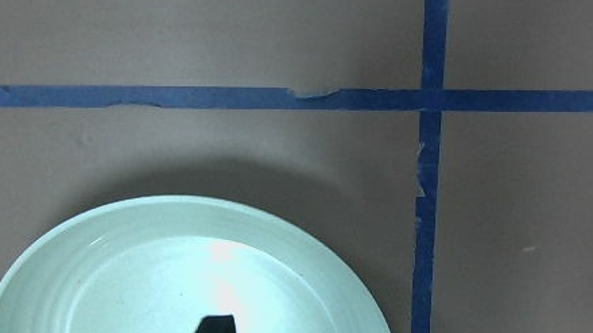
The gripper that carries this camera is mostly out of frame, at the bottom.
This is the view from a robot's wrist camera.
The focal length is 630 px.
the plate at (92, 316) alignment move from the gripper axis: 15.4 centimetres left, 5.7 centimetres down
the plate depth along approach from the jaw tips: 13.3 centimetres
